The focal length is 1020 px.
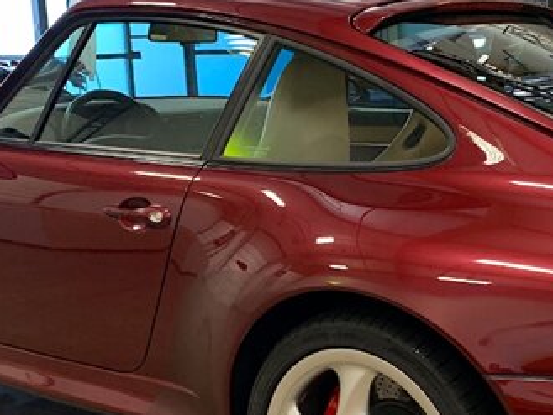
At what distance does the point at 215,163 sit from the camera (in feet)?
7.38

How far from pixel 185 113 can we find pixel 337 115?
48cm

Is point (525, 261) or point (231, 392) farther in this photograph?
point (231, 392)

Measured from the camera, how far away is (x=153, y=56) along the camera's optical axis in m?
3.39

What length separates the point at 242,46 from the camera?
2328mm

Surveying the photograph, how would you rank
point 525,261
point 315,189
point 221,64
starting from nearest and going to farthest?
point 525,261, point 315,189, point 221,64

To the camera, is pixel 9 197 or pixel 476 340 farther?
pixel 9 197

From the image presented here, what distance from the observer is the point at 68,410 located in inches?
130

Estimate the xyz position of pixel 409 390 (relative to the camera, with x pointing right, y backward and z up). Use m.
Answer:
(0.24, -1.84, -0.34)

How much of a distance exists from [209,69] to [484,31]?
66cm

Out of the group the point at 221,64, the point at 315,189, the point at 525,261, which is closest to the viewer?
the point at 525,261

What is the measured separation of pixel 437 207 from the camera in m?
1.85

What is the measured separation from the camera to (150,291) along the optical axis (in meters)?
2.31

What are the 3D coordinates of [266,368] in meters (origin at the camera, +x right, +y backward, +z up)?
(-0.02, -2.08, -0.33)

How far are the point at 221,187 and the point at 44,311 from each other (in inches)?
26.7

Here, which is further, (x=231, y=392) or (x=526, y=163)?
(x=231, y=392)

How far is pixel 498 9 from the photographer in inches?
98.7

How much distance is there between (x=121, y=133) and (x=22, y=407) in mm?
1196

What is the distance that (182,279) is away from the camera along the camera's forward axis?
2230mm

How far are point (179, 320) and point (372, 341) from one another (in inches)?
21.5

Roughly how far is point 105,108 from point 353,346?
110 cm

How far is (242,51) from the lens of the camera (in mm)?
2338

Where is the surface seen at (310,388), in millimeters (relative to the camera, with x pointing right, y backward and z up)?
(70, -2081, -373)
